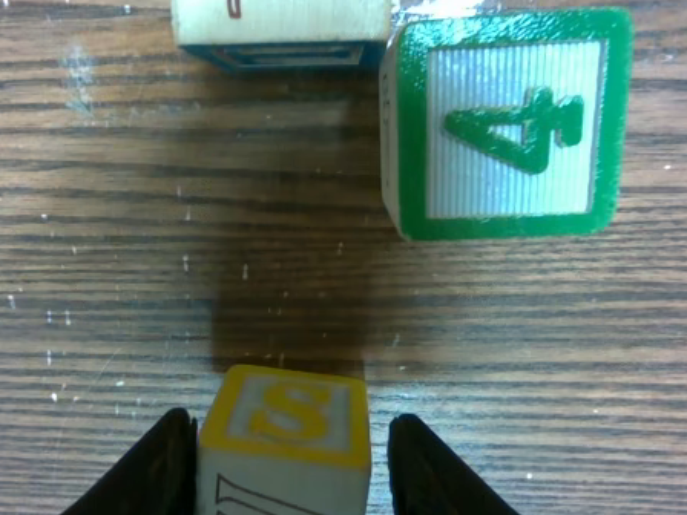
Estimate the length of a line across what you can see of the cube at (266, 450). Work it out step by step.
True size ≈ 2.8 cm
Opposite edges: (198, 447), (370, 456)
Apparent size = sqrt((370 - 198)^2 + (456 - 447)^2) = 172 px
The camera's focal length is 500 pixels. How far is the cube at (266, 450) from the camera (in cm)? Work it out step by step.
Depth = focal length * true size / apparent size = 500 * 2.8 / 172 = 8.1 cm
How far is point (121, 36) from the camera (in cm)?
9.6
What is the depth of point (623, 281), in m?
0.101
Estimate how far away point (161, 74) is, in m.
0.097
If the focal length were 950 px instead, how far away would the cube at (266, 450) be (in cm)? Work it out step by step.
Depth = focal length * true size / apparent size = 950 * 2.8 / 172 = 15.5 cm
